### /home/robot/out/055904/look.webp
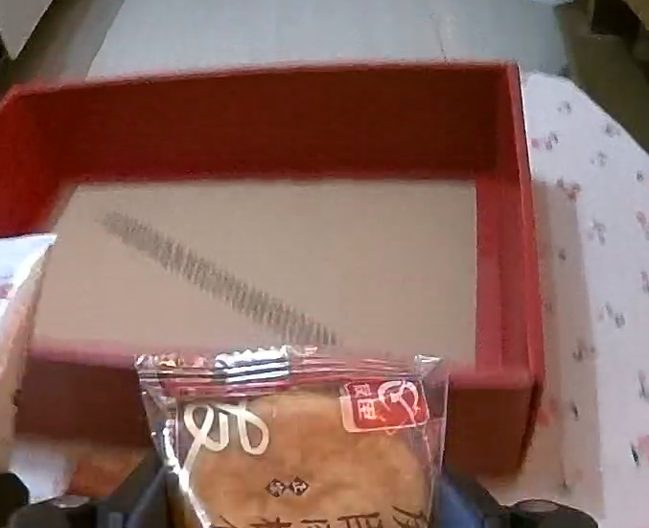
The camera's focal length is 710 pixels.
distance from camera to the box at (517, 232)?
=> 27.3cm
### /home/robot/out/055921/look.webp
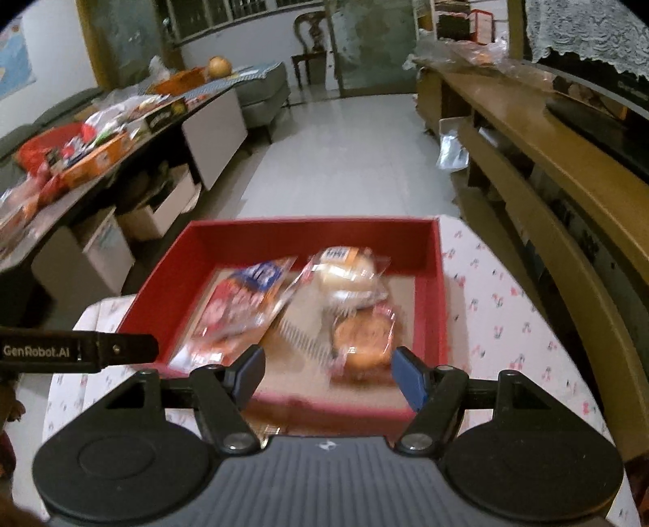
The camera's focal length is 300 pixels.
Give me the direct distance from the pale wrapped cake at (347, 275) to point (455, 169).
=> 67.5cm
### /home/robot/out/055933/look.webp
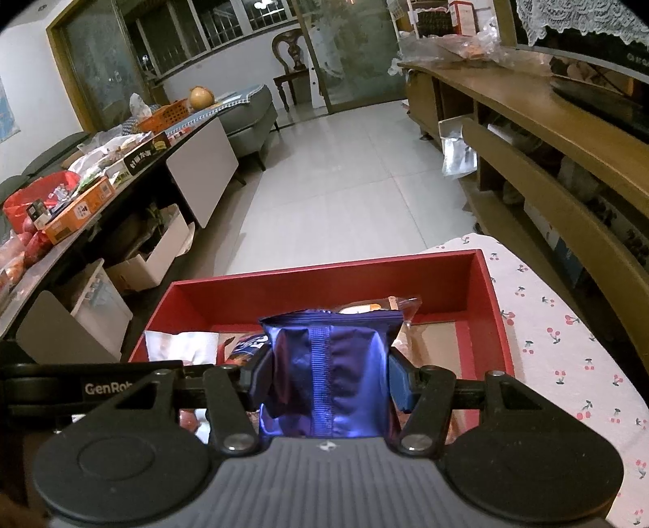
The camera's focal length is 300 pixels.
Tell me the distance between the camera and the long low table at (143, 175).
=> 66.9cm
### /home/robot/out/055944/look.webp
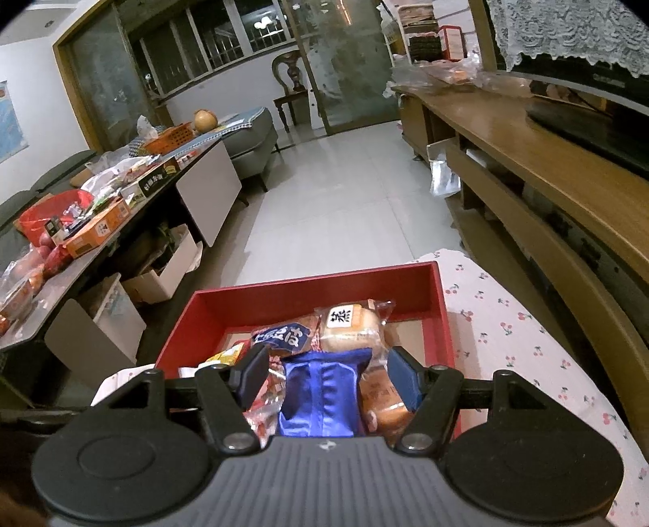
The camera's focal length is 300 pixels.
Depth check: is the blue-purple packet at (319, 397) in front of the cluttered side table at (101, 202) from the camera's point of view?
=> yes
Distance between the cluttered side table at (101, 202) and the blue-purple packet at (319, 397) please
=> 97.1cm
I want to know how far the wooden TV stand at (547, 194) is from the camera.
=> 25.7cm
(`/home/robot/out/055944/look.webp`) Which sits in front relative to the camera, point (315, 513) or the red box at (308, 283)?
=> point (315, 513)
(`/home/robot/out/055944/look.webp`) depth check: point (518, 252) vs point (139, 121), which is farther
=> point (139, 121)
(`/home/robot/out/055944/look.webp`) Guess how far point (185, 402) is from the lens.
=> 8.1cm
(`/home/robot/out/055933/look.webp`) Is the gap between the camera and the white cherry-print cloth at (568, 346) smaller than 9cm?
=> no
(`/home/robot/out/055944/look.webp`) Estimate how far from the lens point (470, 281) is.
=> 34.0cm
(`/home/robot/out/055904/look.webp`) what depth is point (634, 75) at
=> 72.8cm
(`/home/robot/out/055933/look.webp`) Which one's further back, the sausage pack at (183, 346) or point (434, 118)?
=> point (434, 118)
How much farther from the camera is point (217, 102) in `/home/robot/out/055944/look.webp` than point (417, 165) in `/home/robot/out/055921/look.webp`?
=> 195.5cm
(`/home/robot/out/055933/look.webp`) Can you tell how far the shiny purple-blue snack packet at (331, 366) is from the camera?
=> 13.0cm
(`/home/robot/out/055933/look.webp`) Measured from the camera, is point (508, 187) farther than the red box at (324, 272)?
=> yes
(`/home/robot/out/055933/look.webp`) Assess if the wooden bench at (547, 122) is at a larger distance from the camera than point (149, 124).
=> no
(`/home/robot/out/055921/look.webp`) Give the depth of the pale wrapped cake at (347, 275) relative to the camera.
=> 26.7cm
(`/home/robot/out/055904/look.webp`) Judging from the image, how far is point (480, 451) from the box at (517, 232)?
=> 8.6cm
